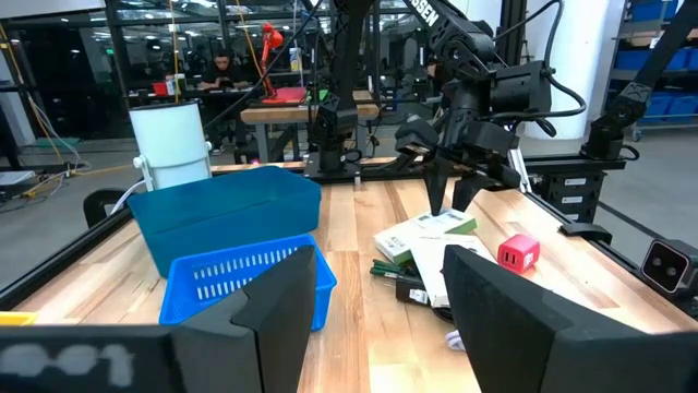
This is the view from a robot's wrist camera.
Teleop check — nudging the hand 100 millimetres forward, would it still be short of the yellow bin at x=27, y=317?
Options: No | Yes
Yes

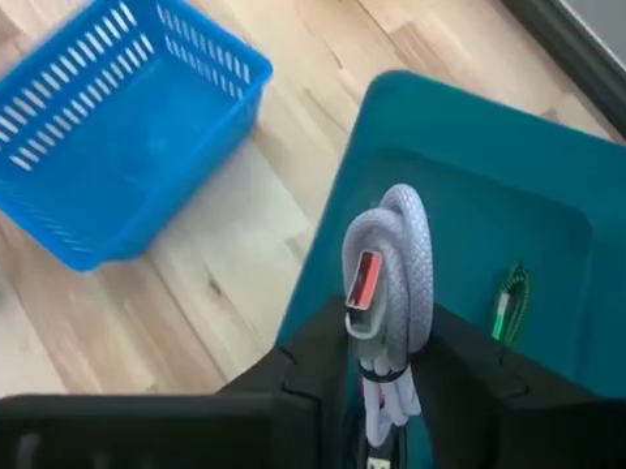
Teleop check — nudging the hand 400 millimetres forward, would it still be short of the teal bin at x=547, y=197?
Options: Yes | No
No

